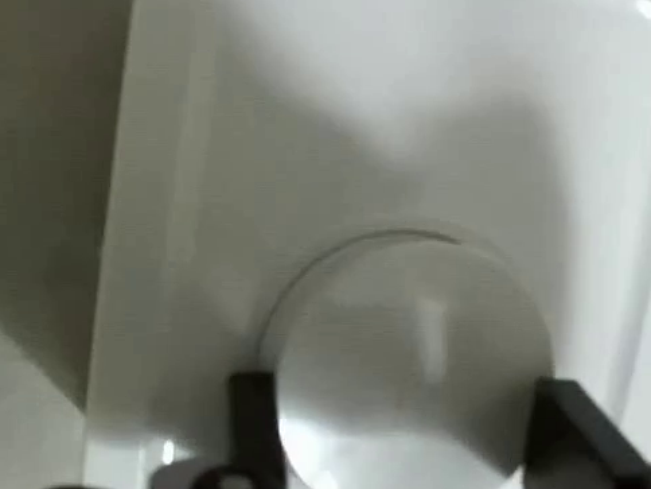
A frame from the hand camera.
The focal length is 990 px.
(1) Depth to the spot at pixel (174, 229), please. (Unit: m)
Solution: Approx. 0.157 m.
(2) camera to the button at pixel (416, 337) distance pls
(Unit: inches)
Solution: Approx. 6.3 in.
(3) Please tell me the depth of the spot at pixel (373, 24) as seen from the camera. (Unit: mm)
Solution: Approx. 160 mm.
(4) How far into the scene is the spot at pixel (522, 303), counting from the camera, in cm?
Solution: Approx. 16.3 cm.
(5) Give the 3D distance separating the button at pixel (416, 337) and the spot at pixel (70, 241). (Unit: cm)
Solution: Approx. 18.8 cm.
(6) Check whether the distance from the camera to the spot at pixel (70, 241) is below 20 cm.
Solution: No.
